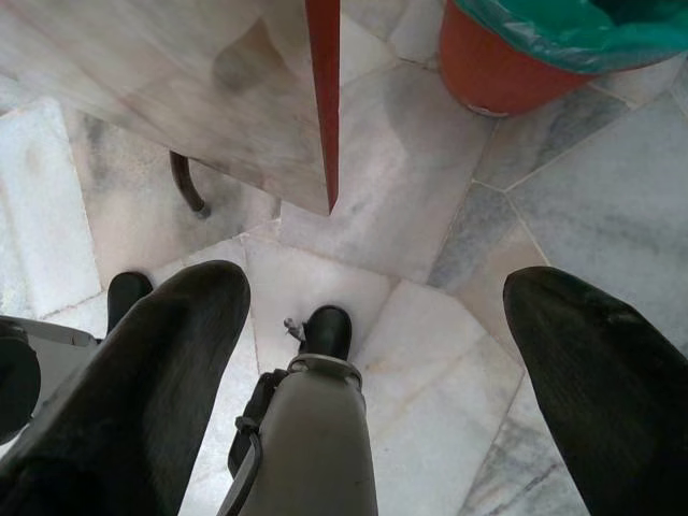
What distance is point (301,376) from the camera at? -> 283 millimeters
Of the two, point (392,459) and point (517,23), which one is farther back? -> point (392,459)
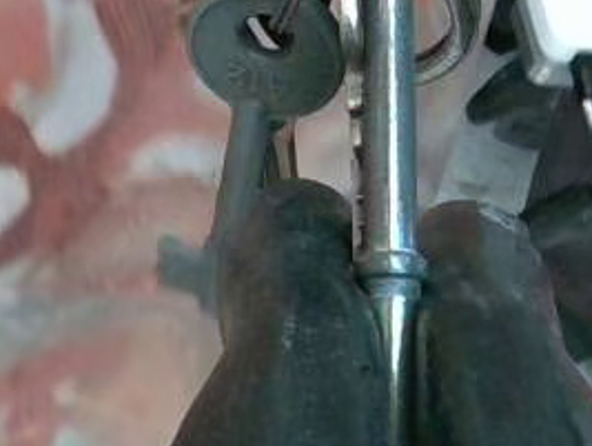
What distance is point (566,378) from the camera at? -> 68 millimeters
Of the two, point (74,189) and point (313,254), which one is farther back? -> point (74,189)
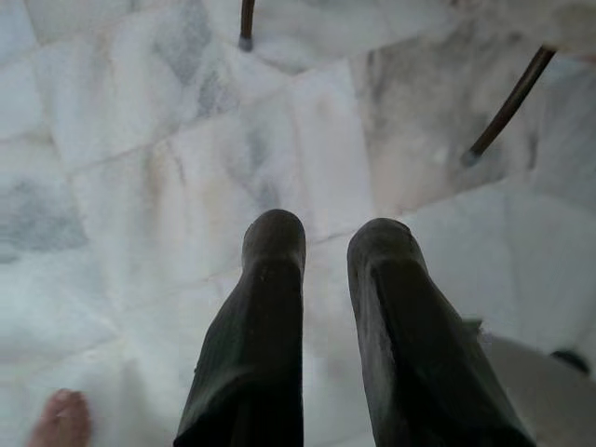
What distance is point (128,364) from the camera at? -> 624 millimeters
Of the two, point (521,322) and point (169,32), which one is farther back? -> point (169,32)
